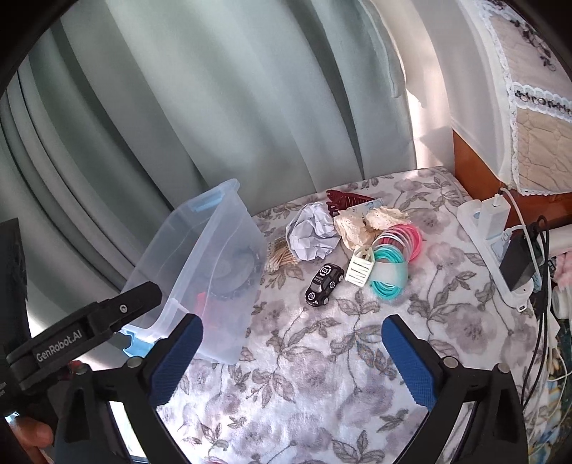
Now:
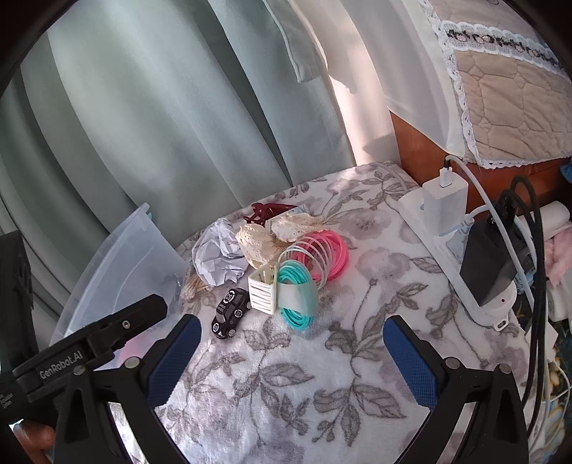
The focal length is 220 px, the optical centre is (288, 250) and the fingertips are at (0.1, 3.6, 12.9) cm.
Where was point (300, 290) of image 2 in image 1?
[396, 268]
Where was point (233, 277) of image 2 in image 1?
[322, 254]
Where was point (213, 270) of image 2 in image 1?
[308, 246]
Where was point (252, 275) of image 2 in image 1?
[355, 253]
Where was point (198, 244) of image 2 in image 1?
[293, 222]
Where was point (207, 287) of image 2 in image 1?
[293, 262]
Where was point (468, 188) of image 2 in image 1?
[510, 210]
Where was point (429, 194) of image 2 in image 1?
[485, 210]
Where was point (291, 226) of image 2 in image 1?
[386, 218]
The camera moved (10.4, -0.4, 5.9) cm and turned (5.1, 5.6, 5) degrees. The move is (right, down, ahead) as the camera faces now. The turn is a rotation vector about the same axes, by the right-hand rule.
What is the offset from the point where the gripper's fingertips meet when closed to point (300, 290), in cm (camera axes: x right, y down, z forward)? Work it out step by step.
Match in image 1: (396, 268)
Lens distortion: too large to triangulate
Estimated depth ≈ 20.8 cm
Right of the camera = (x - centre x) × depth / focal length = (300 - 288) × 20.8 / 220 = 1.1 cm
Down from the camera = (y - centre y) × depth / focal length = (290 - 250) × 20.8 / 220 = 3.8 cm
From the fingertips = (right, down, depth) - fingertips = (1.1, 3.8, 20.8) - (0.1, 3.6, 12.9) = (1.0, 0.2, 7.9) cm
If I closed now, would that point be between the fingertips? no
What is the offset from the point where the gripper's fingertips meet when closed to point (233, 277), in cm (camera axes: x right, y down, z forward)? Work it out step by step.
Match in image 1: (322, 254)
Lens distortion: small
Corrected for the turn = (322, 254) rotated by (-5.1, -5.6, -5) degrees = (301, 271)
Disparity in x = 301 - 233 = 68 px
Pixels from centre = 301 - 288 = 13 px
Depth = (focal length × move right - pixels from centre × move ahead) / disparity = (220 × 10.4 - 13 × 5.9) / 68 = (2288 - 76.7) / 68 = 2211.3 / 68 = 32.5 cm
Right of the camera ≈ -8.3 cm
Down from the camera ≈ 4.0 cm
From the fingertips = (right, down, depth) - fingertips = (-8.3, 4.0, 32.5) - (0.1, 3.6, 12.9) = (-8.4, 0.4, 19.6) cm
If I closed now, would that point be between the fingertips? no
